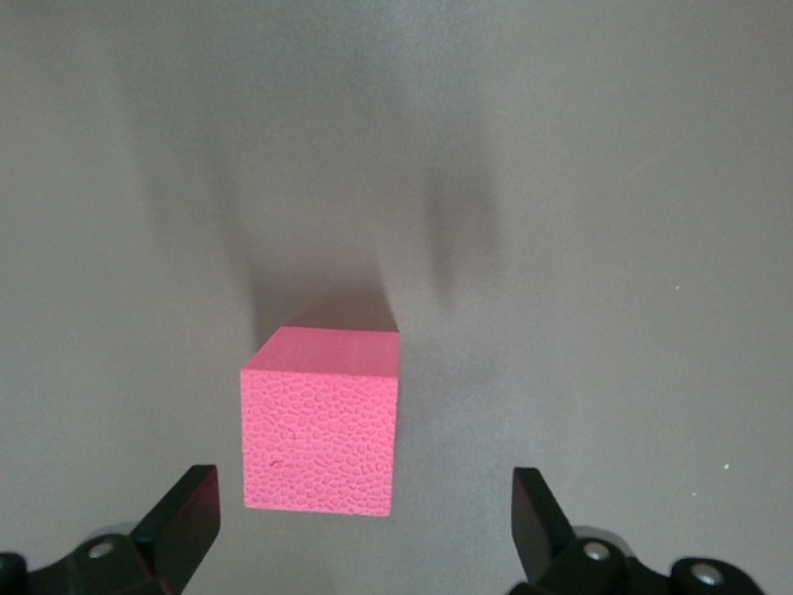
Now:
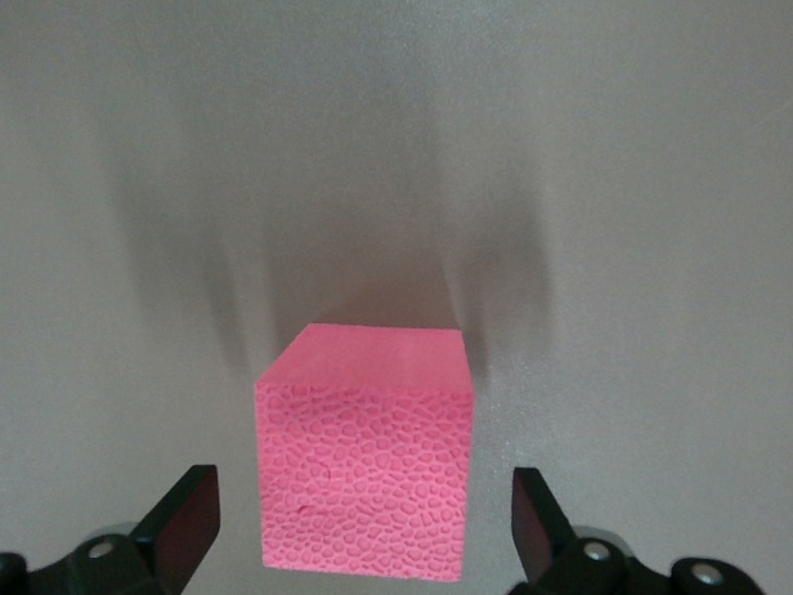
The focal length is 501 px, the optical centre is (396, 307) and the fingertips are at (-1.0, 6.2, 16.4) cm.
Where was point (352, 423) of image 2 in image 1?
[311, 399]
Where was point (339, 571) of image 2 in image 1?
[301, 509]
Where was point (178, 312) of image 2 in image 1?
[177, 314]
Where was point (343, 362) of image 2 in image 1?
[306, 356]
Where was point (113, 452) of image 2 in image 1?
[118, 433]
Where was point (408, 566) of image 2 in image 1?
[352, 504]
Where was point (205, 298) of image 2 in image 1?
[199, 303]
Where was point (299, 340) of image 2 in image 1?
[273, 339]
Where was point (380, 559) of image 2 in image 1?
[331, 500]
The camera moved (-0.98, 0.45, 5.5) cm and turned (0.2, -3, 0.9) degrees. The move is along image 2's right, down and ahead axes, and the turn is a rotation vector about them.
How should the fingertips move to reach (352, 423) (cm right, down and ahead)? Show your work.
In image 1: (311, 399)
Lens distortion: small
Without the rotation = (311, 399) rotated by (-0.2, 3, -0.9) degrees = (339, 401)
Disparity in y = 401 - 423 = -22 px
Pixels from centre = 401 - 307 = 94 px
Depth = (focal length · move down - pixels from centre · move ahead) / disparity = (501 · 0.45 - 94 · 5.5) / (-22) = (225.45 - 517) / (-22) = -291.55 / (-22) = 13.3 cm
Right of the camera = (x - centre x) · depth / focal length = (352 - 396) · 13.3 / 501 = -1.2 cm
Down from the camera = (y - centre y) · depth / focal length = (423 - 307) · 13.3 / 501 = 3.1 cm
From the fingertips = (right, down, depth) - fingertips = (-1.2, 3.1, 13.3) - (-1.0, 6.2, 16.4) = (-0.2, -3.1, -3.1) cm
Between the fingers? no
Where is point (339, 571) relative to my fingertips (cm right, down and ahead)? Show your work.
In image 1: (301, 509)
Lens distortion: small
Without the rotation = (301, 509) rotated by (-0.2, 3, -0.9) degrees = (331, 511)
Disparity in y = 511 - 571 = -60 px
Pixels from centre = 511 - 307 = 204 px
Depth = (focal length · move down - pixels from centre · move ahead) / disparity = (501 · 0.45 - 204 · 5.5) / (-60) = (225.45 - 1122) / (-60) = -896.55 / (-60) = 14.9 cm
Right of the camera = (x - centre x) · depth / focal length = (339 - 396) · 14.9 / 501 = -1.7 cm
Down from the camera = (y - centre y) · depth / focal length = (571 - 307) · 14.9 / 501 = 7.9 cm
From the fingertips = (right, down, depth) - fingertips = (-1.7, 7.9, 14.9) - (-1.0, 6.2, 16.4) = (-0.7, 1.7, -1.5) cm
Between the fingers? maybe
